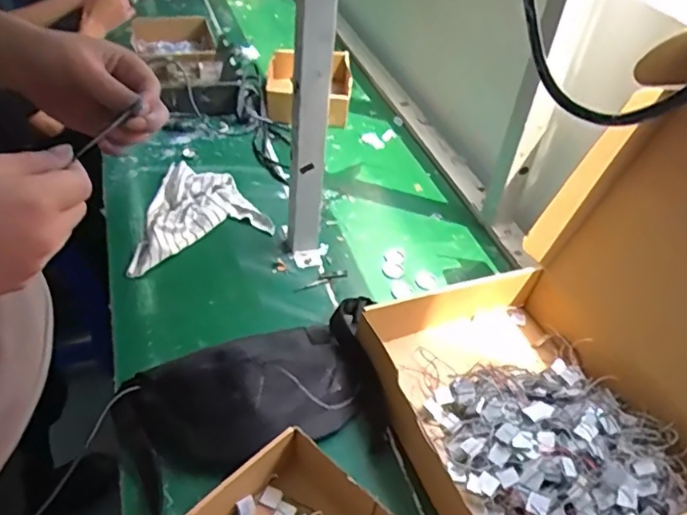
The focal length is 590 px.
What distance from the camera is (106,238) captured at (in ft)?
3.187

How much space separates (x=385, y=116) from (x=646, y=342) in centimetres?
84.0

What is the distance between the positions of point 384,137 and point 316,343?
2.171 ft

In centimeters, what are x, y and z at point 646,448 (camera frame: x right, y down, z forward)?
(34.6, 21.8, 68.1)

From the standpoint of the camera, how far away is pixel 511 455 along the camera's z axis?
664 mm

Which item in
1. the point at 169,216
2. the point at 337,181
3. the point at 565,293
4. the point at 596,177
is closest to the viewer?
the point at 596,177

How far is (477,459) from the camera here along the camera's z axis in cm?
67.2

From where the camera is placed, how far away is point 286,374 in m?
0.691

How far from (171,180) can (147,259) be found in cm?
21.9

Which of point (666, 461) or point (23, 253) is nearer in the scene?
point (23, 253)

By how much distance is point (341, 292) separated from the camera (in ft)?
2.909

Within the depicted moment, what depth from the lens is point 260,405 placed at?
0.703 m

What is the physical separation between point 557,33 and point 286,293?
1.706 ft

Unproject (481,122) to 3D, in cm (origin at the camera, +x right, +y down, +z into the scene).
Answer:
(36.6, -35.7, 156.7)

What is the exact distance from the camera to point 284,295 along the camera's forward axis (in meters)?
0.869

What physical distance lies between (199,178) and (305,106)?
0.365 m

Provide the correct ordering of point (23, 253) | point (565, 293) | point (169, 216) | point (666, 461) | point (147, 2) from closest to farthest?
point (23, 253), point (666, 461), point (565, 293), point (169, 216), point (147, 2)

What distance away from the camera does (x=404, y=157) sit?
1219 millimetres

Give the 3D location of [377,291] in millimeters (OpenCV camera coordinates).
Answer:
(52, 52, 905)

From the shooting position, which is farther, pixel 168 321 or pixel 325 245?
pixel 325 245

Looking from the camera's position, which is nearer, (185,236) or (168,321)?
(168,321)

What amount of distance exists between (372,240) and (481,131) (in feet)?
2.324

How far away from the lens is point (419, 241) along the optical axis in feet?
3.306
